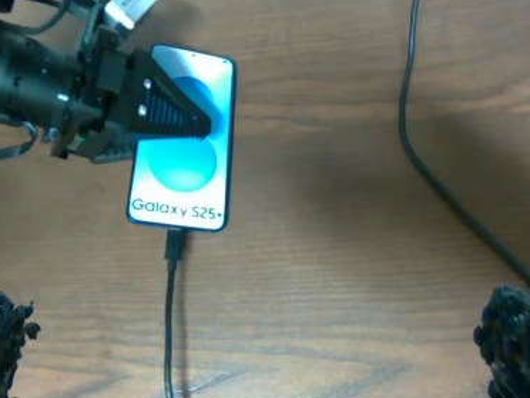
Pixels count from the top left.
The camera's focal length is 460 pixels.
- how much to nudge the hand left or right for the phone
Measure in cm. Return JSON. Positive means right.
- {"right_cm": -4.8}
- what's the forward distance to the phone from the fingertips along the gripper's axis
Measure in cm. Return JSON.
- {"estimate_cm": 26.7}
